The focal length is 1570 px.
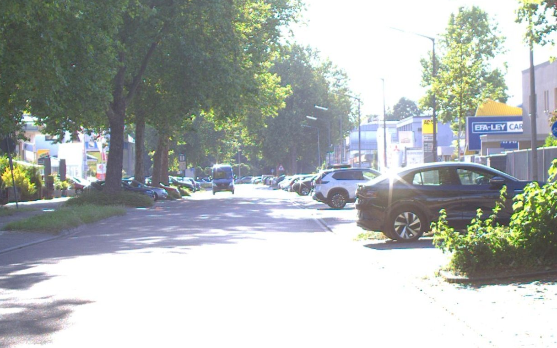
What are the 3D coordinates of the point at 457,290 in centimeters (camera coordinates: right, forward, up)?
(219, 1911, -141)

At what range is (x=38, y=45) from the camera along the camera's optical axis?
54.7 m

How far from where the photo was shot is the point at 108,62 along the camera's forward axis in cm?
6379

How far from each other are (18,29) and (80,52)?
8.92 metres

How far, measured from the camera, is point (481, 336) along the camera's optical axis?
1414cm

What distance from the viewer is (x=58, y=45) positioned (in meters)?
54.3

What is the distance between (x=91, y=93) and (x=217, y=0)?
16.1 m

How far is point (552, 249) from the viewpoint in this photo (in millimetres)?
20110

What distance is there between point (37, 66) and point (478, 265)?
3595 centimetres

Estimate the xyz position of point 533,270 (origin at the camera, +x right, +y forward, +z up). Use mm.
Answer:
(3207, 19692, -1210)

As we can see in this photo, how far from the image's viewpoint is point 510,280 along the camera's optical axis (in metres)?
19.5

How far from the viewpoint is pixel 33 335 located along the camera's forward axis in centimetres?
1414

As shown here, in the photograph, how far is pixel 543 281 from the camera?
63.4ft

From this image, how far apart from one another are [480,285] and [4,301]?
5795mm

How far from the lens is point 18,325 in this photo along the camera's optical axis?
15120 millimetres

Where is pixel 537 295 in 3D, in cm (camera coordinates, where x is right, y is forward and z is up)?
(286, 1735, -133)
